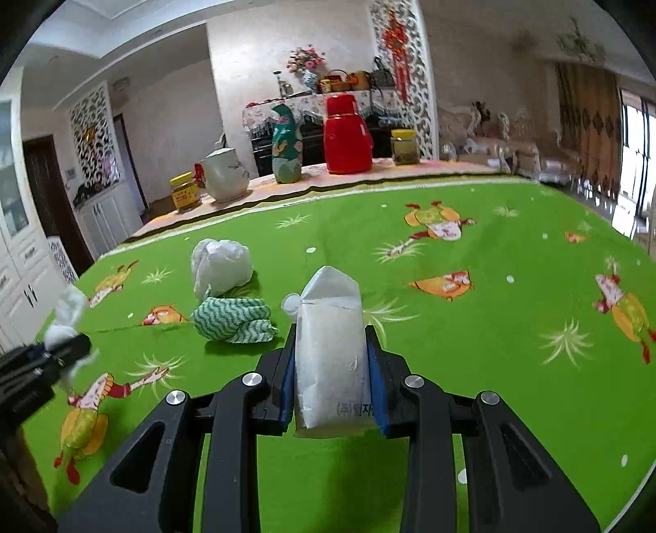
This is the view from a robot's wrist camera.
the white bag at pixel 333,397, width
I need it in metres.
Around 0.028 m, I'd say.

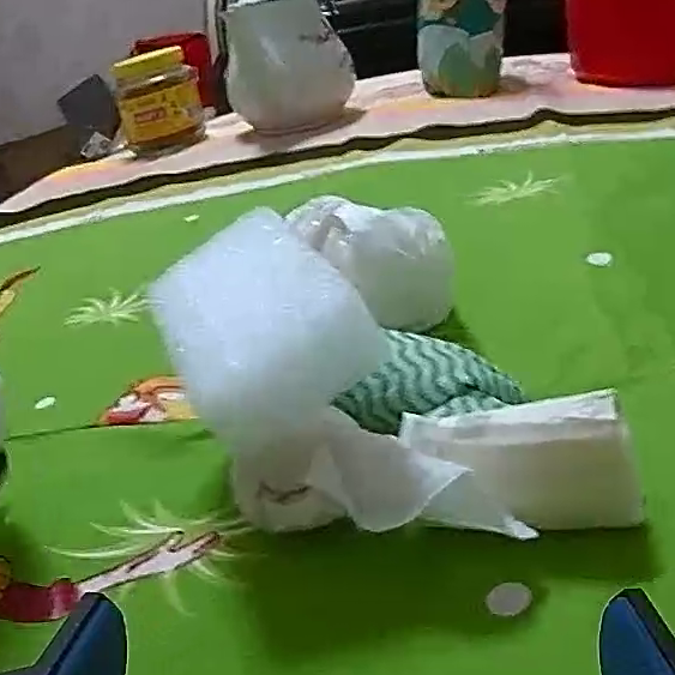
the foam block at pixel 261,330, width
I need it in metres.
Around 0.051 m, I'd say.

